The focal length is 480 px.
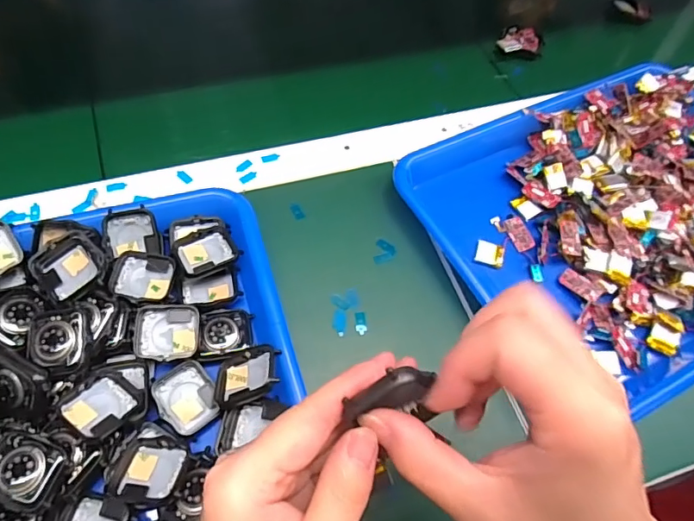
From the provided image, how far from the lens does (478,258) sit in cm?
39.3

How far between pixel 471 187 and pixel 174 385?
29.2cm

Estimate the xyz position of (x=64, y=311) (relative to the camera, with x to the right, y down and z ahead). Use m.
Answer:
(-0.180, 0.033, 0.290)

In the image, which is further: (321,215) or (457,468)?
(321,215)

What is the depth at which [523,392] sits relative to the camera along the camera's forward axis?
0.561 ft

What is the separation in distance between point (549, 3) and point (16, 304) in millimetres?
1262

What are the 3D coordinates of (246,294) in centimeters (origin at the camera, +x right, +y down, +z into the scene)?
(-7.5, 2.5, 35.1)

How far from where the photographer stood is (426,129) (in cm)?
46.7

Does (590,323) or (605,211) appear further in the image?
(605,211)

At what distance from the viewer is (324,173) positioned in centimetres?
42.4

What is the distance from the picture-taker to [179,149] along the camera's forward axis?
418 mm

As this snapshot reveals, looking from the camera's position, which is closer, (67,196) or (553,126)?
(67,196)

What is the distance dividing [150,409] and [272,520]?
0.147m

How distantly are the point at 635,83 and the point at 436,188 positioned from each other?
0.760ft

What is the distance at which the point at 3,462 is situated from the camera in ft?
0.826

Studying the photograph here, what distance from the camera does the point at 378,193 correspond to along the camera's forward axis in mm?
419

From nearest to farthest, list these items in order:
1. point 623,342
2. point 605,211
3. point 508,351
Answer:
1. point 508,351
2. point 623,342
3. point 605,211

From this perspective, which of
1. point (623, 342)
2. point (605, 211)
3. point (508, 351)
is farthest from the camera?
point (605, 211)

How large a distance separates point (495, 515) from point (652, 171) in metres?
0.355

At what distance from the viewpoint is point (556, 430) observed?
0.552ft

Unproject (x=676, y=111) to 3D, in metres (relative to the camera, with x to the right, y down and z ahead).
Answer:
(0.302, -0.138, 0.472)

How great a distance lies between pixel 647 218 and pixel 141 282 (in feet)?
1.312

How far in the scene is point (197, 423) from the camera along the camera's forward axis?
0.302 metres
